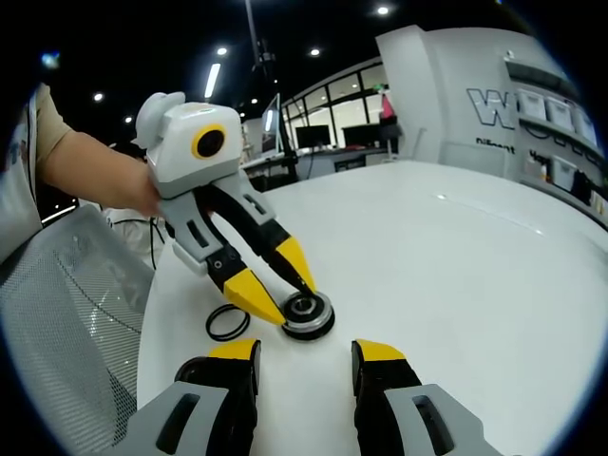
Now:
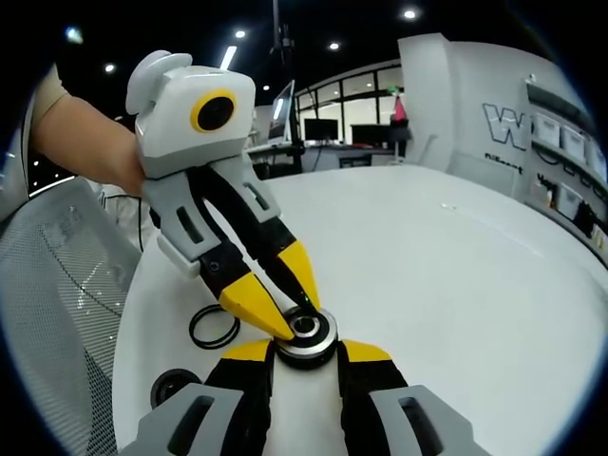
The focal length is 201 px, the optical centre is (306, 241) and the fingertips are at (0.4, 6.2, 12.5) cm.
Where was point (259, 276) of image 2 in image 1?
[256, 270]
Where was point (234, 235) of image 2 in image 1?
[238, 238]
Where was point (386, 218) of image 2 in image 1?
[378, 213]
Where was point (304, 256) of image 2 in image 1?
[298, 248]
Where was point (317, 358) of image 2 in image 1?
[316, 331]
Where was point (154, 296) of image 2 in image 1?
[172, 298]
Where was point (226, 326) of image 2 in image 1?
[238, 320]
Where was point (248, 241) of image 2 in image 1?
[251, 241]
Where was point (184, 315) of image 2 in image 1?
[201, 314]
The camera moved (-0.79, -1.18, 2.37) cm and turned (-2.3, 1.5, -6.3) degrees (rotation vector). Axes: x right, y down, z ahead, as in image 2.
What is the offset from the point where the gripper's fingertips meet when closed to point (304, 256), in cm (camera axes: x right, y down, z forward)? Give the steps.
Same point in image 1: (298, 248)
Lens distortion: small
Corrected for the turn = (298, 248) rotated by (2.3, -1.5, 6.3) degrees = (292, 239)
Disparity in y = 239 - 256 = -17 px
Pixels from centre = 239 - 241 = -2 px
Depth = (focal length * move down - pixels from centre * move ahead) / disparity = (201 * (-1.18) - (-2) * 2.37) / (-17) = (-237.18 - (-4.74)) / (-17) = -232.44 / (-17) = 13.7 cm
Right of the camera = (x - centre x) * depth / focal length = (304 - 306) * 13.7 / 201 = -0.1 cm
Down from the camera = (y - centre y) * depth / focal length = (256 - 241) * 13.7 / 201 = 1.0 cm
From the fingertips = (right, down, depth) - fingertips = (-0.1, 1.0, 13.7) - (0.4, 6.2, 12.5) = (-0.5, -5.2, 1.2) cm
Between the fingers? no
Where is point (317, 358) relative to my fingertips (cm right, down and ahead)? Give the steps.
Same point in image 1: (316, 331)
Lens distortion: too large to triangulate
Depth ~ 10.7 cm
Right of the camera ~ 0.7 cm
Down from the camera ~ 7.1 cm
From the fingertips = (right, down, depth) - fingertips = (0.7, 7.1, 10.7) - (0.4, 6.2, 12.5) = (0.3, 0.9, -1.8) cm
Between the fingers? yes
